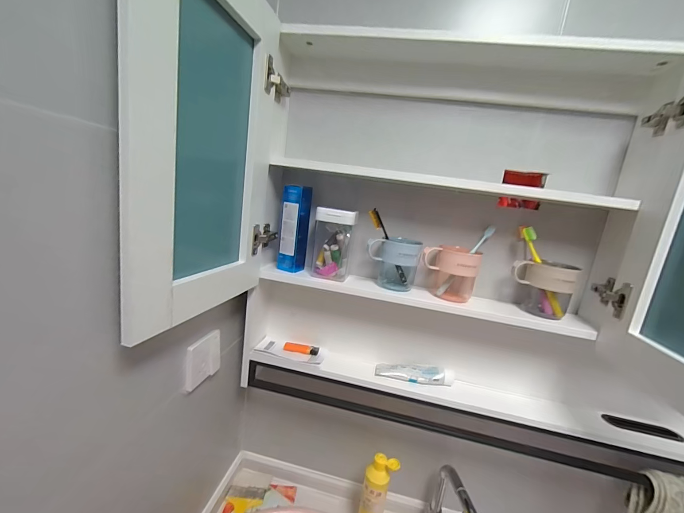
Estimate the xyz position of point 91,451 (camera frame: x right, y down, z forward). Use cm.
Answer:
(-30.7, 23.9, 36.3)

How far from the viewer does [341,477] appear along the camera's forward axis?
2.645 feet

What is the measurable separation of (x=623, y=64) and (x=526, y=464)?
0.891 m

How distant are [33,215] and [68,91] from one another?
0.412ft

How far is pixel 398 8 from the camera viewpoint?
119.8 centimetres

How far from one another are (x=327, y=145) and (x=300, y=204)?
7.01 inches

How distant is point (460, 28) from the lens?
123.0cm

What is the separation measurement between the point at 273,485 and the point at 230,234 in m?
0.683

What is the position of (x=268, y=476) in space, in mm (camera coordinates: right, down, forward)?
(-195, 580, 785)

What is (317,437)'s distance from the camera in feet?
2.784

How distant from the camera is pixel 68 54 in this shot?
28.4cm

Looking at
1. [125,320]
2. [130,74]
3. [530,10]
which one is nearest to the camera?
[130,74]

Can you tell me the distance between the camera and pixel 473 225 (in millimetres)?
617

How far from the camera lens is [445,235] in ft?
2.089

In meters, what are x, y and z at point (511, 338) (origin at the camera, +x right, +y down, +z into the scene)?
(0.391, 0.190, 0.685)

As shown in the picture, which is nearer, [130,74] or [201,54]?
[130,74]

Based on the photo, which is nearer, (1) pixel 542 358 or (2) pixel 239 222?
(2) pixel 239 222

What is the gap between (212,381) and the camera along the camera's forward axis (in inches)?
23.64

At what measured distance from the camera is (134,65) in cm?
29.7

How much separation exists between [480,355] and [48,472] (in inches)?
30.01

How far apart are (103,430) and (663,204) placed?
32.98 inches

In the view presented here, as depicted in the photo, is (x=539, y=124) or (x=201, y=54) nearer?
(x=201, y=54)

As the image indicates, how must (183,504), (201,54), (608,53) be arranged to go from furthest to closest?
(183,504)
(608,53)
(201,54)
